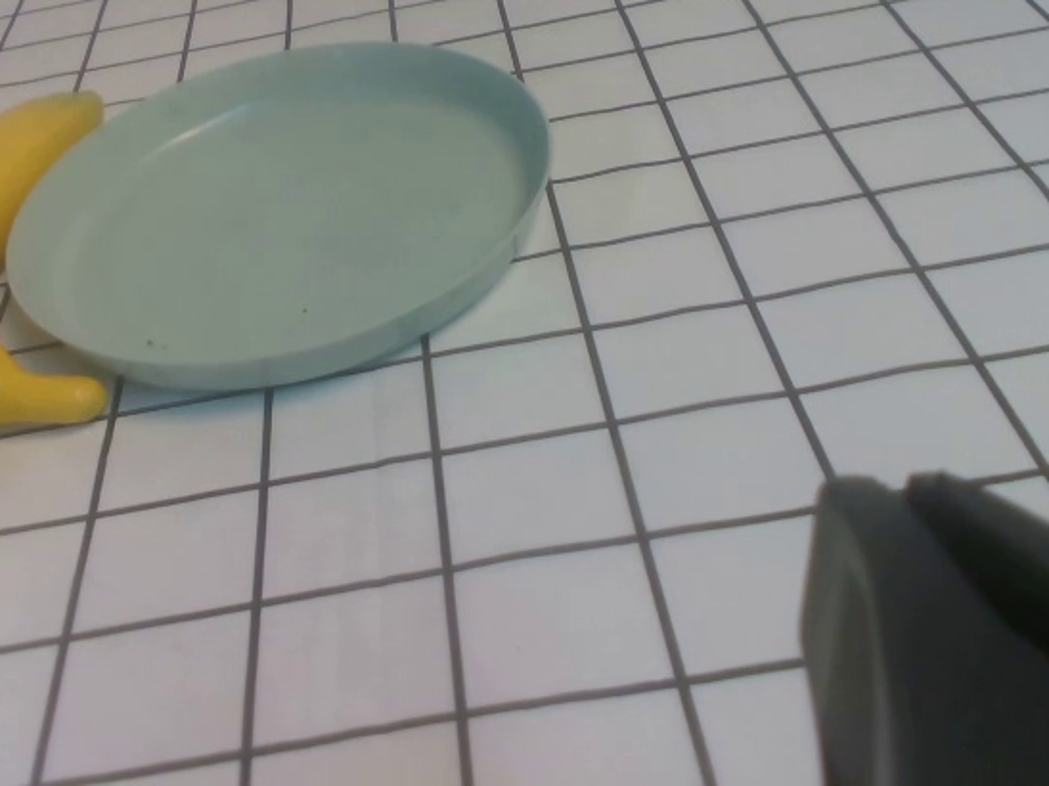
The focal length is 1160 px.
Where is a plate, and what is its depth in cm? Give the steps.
Location: (295, 211)
Edge pixels: (14, 292), (548, 146)
Size in pixels = sqrt((548 - 14)^2 + (292 - 146)^2) = 554 px
Real size ≈ 18.5 cm
Depth = focal length * real size / size in pixels = 1160 * 18.5 / 554 = 38.7 cm
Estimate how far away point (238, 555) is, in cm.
30.6
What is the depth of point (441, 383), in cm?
34.3
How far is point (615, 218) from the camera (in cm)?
39.3
